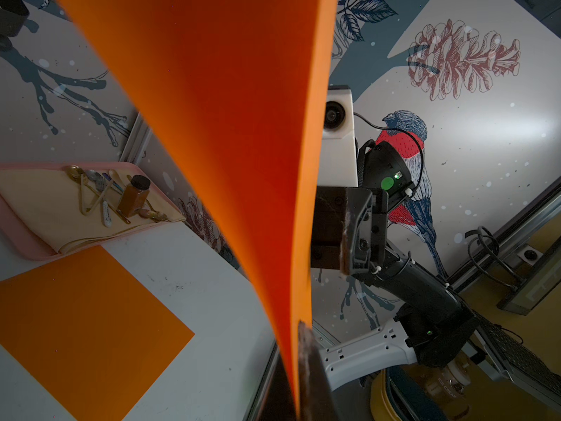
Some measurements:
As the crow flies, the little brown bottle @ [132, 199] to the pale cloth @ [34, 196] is 177 mm.
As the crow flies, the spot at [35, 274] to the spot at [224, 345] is 380 mm.
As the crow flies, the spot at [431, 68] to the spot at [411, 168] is 228 mm.
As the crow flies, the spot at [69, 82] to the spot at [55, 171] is 208 mm.
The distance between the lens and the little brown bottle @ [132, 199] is 649 mm.
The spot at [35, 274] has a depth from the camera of 461 mm.
